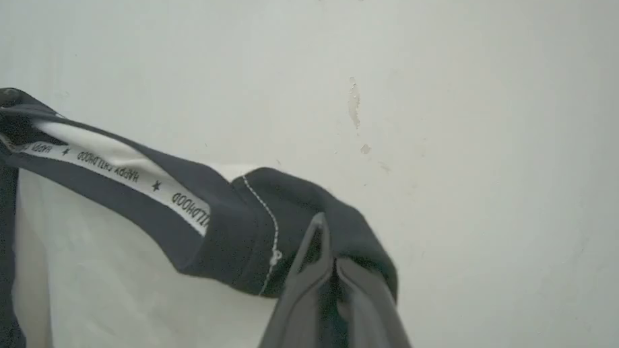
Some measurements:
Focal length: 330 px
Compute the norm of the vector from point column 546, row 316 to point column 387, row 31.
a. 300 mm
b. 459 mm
b
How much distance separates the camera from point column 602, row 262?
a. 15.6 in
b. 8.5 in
a
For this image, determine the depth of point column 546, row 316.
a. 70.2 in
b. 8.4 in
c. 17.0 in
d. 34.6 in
c
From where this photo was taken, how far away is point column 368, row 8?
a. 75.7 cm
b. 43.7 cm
b
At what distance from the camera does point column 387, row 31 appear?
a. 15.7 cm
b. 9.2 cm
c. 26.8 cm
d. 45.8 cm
d
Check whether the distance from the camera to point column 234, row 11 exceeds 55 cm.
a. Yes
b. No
b
